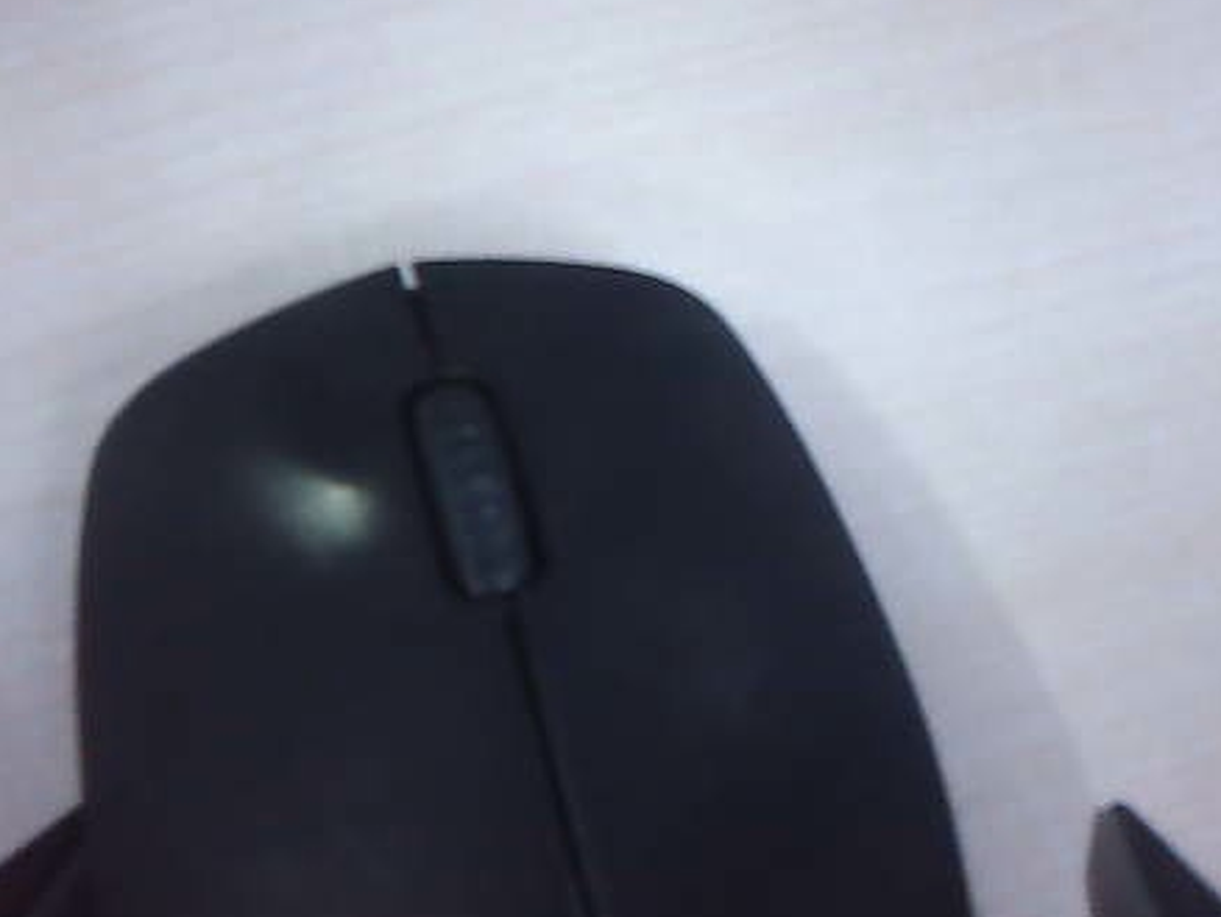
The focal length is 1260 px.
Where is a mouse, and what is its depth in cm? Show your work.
Position in the image: (511, 678)
Edges: (79, 620), (885, 620)
Apparent size = 885 − 79 = 806 px
True size ≈ 6.3 cm
Distance from the camera = focal length × true size ÷ apparent size = 1260 × 6.3 ÷ 806 = 9.8 cm
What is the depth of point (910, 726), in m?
0.102
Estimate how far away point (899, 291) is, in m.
0.143
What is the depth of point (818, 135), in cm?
14.7
